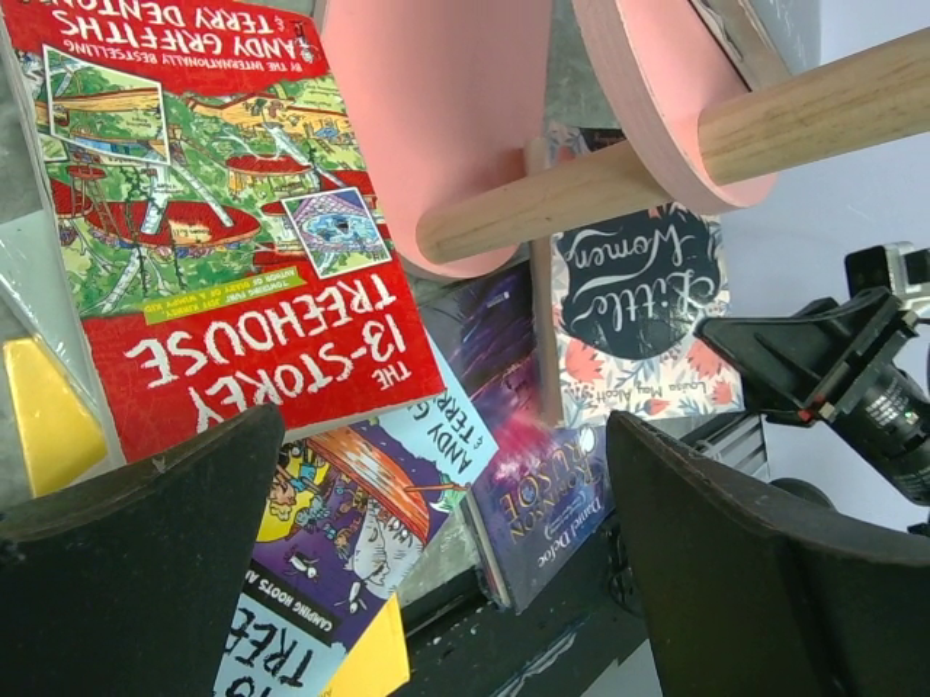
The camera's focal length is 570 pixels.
[request] Along the tool's pointing axis, how far past the tip is the wooden post at [866, 100]? Answer in a sentence.
[reply] Projected onto the approach axis, the distance from the fingertips to the wooden post at [866, 100] comes to 8.6 cm.
[request] lateral delta fingertips to the wooden post at [866, 100]
Answer in a sentence.
[reply] The lateral shift required before the jaws line up with the wooden post at [866, 100] is 12.6 cm right.
[request] Is the yellow book at [375, 668] located at the right of the gripper, in this picture?
[reply] no
